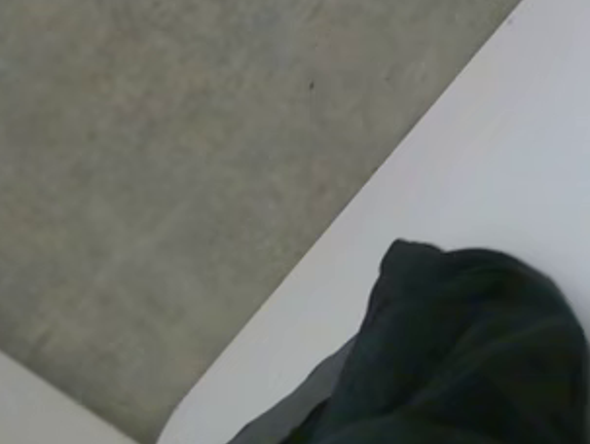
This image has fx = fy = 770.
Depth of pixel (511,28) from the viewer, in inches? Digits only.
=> 26.6
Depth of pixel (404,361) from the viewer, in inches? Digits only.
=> 15.3
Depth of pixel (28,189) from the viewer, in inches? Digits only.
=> 26.8
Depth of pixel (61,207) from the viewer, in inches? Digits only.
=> 27.1
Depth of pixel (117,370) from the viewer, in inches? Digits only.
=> 29.0
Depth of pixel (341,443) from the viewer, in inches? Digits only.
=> 9.9
